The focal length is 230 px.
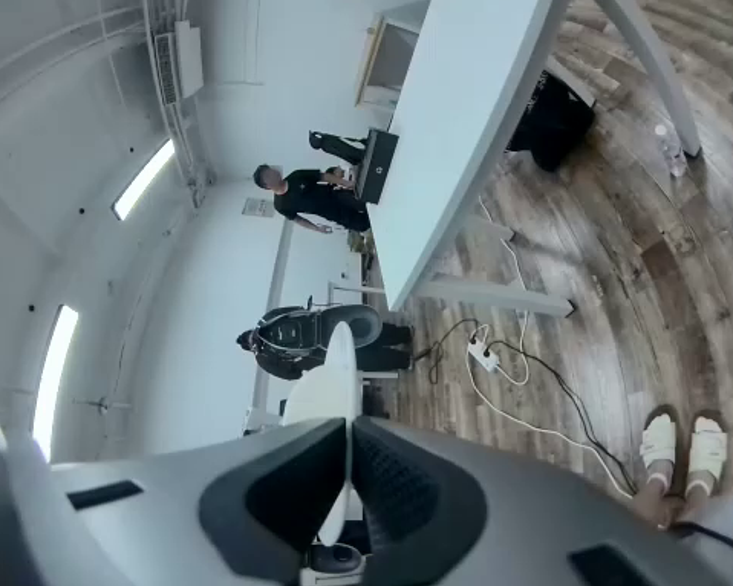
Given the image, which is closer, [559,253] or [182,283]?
[559,253]

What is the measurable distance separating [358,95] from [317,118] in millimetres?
1025

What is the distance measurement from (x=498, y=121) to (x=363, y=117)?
11.090 ft

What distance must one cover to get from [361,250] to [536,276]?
2648mm

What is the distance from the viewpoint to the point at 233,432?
182.6 centimetres

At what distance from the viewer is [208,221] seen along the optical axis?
2.903 m

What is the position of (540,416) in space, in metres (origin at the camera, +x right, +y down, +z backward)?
(0.716, 0.487, -0.755)

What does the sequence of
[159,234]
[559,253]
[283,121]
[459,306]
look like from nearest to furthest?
1. [559,253]
2. [459,306]
3. [159,234]
4. [283,121]

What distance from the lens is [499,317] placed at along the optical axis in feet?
3.603

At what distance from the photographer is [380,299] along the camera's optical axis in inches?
104.41

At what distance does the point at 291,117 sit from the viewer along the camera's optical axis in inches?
107.09

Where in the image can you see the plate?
(331, 371)

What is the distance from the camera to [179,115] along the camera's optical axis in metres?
2.054

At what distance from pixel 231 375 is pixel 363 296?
1.804 meters

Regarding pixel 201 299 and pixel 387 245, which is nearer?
pixel 387 245

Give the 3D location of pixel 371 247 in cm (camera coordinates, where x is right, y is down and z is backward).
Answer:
(7.2, -67.6, -338.2)

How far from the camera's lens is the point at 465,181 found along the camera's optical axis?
0.344 metres

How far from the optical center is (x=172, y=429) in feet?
5.357
